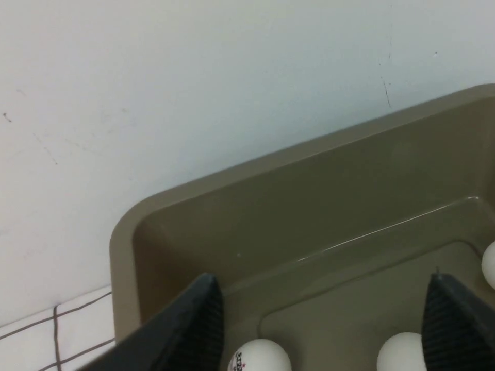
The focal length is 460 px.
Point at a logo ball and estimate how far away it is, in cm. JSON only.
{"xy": [260, 356], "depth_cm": 28.7}
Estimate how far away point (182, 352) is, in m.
0.087
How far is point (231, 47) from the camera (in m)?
0.276
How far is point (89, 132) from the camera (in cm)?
27.6
